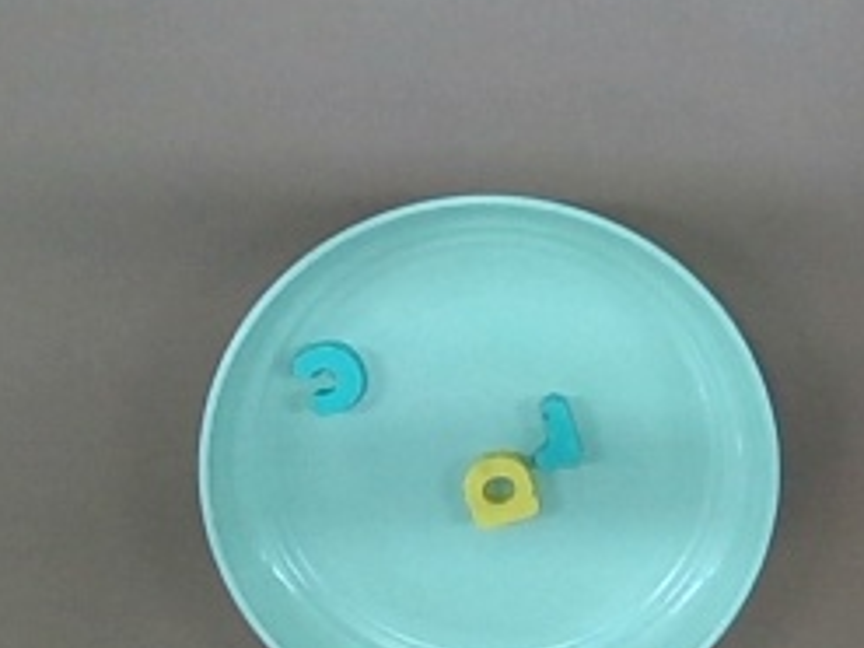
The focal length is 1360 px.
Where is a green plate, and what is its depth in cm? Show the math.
Location: (445, 628)
Edge pixels: (201, 469), (778, 469)
Size in the image = 778 - 201 = 577 px
Actual size ≈ 19.7 cm
Distance from the camera = focal length * actual size / size in the image = 1360 * 19.7 / 577 = 46.4 cm
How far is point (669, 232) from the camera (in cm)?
47.6
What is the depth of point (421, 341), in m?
0.474
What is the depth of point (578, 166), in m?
0.470
